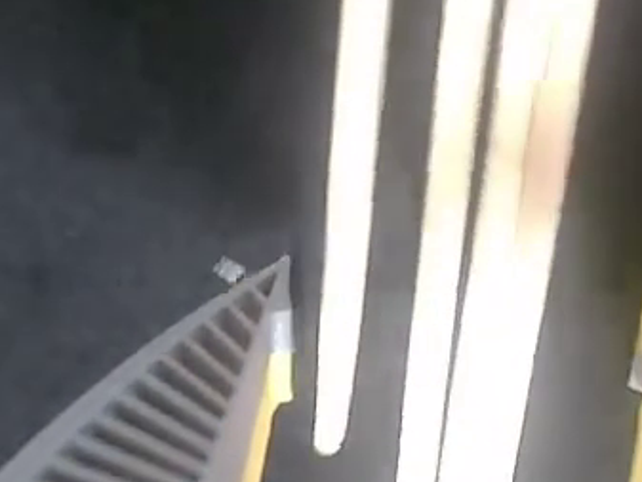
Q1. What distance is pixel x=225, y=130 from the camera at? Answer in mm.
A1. 133

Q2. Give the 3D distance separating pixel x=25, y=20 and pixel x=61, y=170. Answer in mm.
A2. 24

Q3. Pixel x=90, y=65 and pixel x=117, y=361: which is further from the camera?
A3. pixel x=117, y=361

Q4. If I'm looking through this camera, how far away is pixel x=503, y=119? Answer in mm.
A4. 125

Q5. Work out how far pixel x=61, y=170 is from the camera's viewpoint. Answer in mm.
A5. 140

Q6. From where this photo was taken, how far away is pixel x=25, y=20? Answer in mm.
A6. 131

